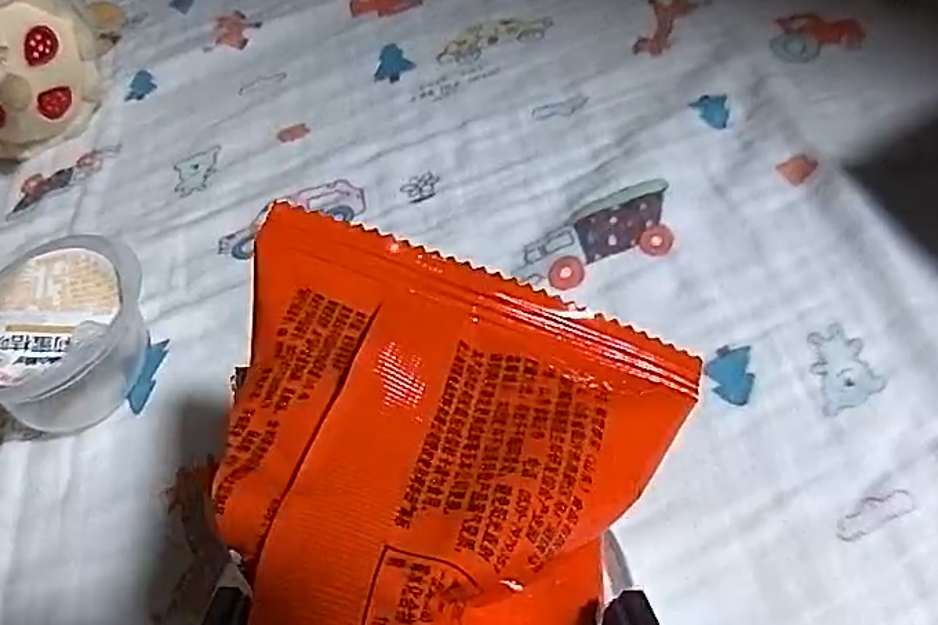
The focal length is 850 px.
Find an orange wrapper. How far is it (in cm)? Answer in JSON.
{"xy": [440, 440], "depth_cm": 12.9}
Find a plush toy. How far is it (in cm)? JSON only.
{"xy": [20, 47], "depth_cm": 31.9}
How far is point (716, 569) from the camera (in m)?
0.18
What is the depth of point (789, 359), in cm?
20.8
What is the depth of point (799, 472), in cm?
18.9
